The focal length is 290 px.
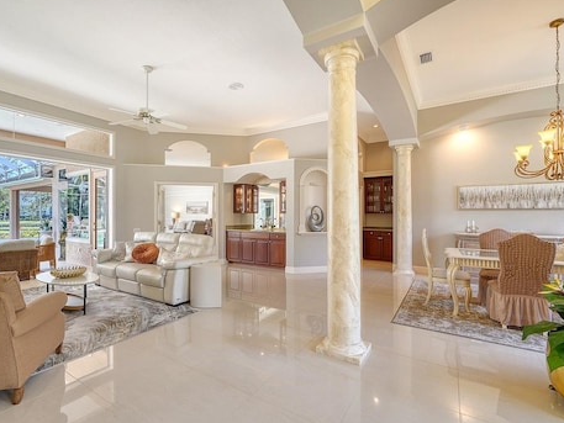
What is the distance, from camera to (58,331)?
2388 millimetres

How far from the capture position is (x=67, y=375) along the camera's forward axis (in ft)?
7.34

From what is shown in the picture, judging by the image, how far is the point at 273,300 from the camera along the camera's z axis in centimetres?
439

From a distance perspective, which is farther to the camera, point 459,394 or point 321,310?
point 321,310

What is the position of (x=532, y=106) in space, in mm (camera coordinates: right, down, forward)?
(4207, -1776, 5282)

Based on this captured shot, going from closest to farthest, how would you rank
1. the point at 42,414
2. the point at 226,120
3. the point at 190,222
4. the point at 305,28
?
the point at 42,414, the point at 305,28, the point at 226,120, the point at 190,222

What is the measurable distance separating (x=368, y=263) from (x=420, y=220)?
1896 millimetres

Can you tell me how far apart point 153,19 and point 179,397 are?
3764 mm

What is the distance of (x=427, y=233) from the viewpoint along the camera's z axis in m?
6.65

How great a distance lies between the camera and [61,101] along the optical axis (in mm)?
5363

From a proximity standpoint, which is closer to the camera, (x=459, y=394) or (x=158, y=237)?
(x=459, y=394)

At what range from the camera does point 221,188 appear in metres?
7.49

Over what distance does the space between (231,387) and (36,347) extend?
150 cm

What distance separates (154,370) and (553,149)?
223 inches

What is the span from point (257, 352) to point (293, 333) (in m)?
0.56

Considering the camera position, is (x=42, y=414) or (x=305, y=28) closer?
(x=42, y=414)

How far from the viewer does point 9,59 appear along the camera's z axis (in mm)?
3955

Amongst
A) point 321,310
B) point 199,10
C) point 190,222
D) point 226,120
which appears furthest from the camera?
point 190,222

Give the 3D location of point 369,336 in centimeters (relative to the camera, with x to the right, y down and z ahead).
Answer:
(91, 133, 318)

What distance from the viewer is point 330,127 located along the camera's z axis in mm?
2726

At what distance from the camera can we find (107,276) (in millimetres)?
4587

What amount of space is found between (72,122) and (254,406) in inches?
248

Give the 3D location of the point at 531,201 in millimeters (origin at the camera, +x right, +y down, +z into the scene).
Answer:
(4587, -182, 5777)
